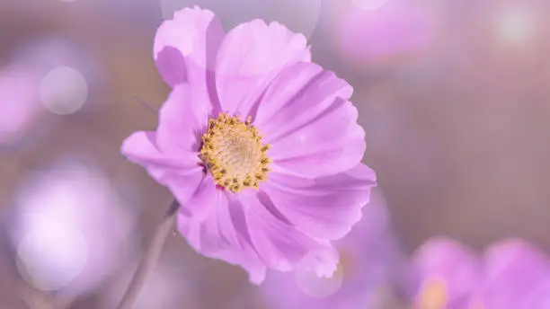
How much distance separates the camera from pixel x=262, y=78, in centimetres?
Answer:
24.3 cm.
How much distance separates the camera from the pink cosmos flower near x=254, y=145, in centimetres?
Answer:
25.1 cm.
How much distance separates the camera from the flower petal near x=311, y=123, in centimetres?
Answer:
24.9 cm.
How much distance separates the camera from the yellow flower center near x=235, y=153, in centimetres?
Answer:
24.6 cm.
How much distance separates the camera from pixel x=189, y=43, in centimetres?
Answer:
23.2 cm.
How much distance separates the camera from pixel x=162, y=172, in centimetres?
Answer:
21.1 cm.
